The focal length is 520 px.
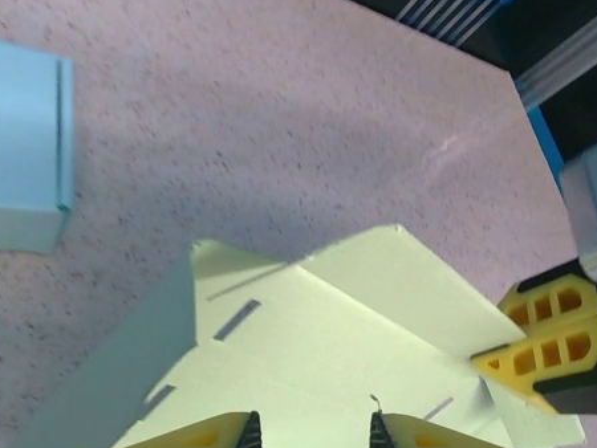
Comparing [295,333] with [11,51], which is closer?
[295,333]

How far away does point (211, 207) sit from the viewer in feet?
1.18

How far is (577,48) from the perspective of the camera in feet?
2.38

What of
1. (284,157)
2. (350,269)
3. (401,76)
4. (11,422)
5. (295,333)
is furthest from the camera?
(401,76)

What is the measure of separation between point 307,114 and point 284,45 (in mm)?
79

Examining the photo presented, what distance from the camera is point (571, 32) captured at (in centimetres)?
72.0

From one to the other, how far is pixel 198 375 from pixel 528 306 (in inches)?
5.42

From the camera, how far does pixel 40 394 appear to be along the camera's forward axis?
252 millimetres

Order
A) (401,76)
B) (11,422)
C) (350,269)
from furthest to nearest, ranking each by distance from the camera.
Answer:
1. (401,76)
2. (11,422)
3. (350,269)

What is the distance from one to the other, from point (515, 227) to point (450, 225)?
116mm

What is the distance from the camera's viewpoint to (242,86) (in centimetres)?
43.5

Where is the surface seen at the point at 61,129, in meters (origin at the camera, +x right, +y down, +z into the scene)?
(-0.126, -0.050, 0.279)

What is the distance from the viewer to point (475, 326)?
20.3cm

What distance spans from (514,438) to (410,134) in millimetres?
357

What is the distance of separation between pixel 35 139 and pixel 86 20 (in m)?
0.15

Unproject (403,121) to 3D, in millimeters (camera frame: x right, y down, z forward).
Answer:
(111, -108, 549)

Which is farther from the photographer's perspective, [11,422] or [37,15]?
[37,15]

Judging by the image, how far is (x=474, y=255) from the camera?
0.51 m

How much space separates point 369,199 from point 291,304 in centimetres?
29.6

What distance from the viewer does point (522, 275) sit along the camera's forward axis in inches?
21.17

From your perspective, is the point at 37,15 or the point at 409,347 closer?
the point at 409,347

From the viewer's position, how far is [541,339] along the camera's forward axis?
20.3cm

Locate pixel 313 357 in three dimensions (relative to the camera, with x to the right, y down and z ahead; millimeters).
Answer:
(6, 52, 199)
